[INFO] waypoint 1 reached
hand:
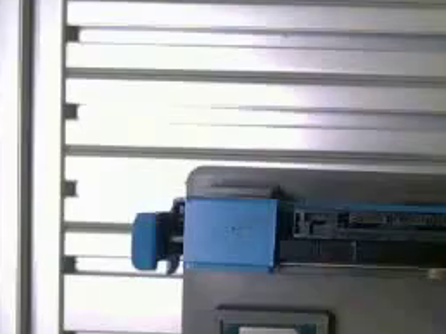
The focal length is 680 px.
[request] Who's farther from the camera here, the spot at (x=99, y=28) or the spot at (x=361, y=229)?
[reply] spot at (x=99, y=28)
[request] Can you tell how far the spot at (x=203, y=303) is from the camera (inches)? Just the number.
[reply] 13.7
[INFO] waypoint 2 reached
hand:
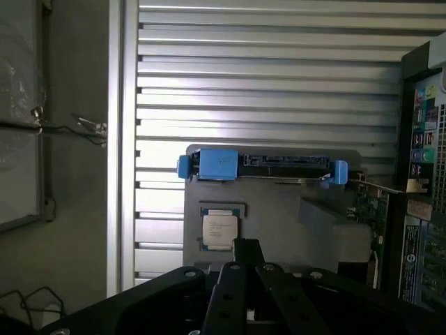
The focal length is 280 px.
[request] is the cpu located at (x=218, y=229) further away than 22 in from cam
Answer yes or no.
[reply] No
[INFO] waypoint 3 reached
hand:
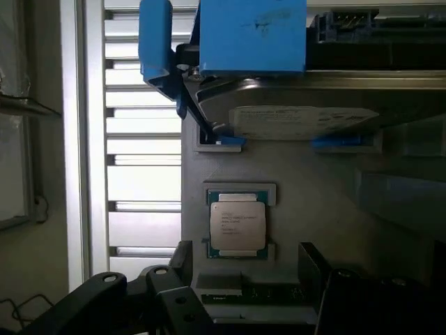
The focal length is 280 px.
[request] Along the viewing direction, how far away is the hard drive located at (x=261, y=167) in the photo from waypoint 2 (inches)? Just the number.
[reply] 7.6
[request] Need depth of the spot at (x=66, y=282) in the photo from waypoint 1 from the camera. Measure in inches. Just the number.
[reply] 14.5
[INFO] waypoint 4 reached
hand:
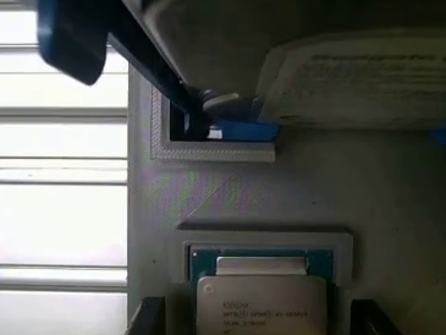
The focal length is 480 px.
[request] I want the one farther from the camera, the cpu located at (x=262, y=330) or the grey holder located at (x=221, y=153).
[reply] cpu
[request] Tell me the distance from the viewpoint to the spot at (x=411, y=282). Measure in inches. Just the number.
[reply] 6.5
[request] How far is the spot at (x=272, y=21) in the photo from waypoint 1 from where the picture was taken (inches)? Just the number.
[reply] 13.9
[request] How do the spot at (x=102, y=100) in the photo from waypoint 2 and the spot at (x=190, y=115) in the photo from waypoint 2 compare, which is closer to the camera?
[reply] spot at (x=190, y=115) in the photo from waypoint 2
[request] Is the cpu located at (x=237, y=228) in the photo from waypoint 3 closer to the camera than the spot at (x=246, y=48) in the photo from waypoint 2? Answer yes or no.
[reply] Yes
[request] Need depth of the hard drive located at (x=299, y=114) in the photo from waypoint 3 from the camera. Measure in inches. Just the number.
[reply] 4.5
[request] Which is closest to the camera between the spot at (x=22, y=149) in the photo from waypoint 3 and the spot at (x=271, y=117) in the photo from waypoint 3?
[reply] spot at (x=271, y=117) in the photo from waypoint 3
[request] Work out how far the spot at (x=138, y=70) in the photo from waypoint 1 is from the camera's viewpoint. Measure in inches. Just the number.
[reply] 14.4
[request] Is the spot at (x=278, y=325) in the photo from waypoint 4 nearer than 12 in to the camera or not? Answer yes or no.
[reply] Yes
